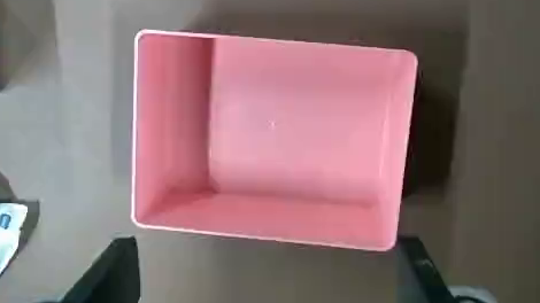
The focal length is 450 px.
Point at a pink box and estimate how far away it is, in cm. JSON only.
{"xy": [270, 139], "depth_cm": 61.5}
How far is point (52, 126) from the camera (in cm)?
63.6
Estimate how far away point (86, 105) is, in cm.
62.8
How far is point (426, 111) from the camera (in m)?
0.600
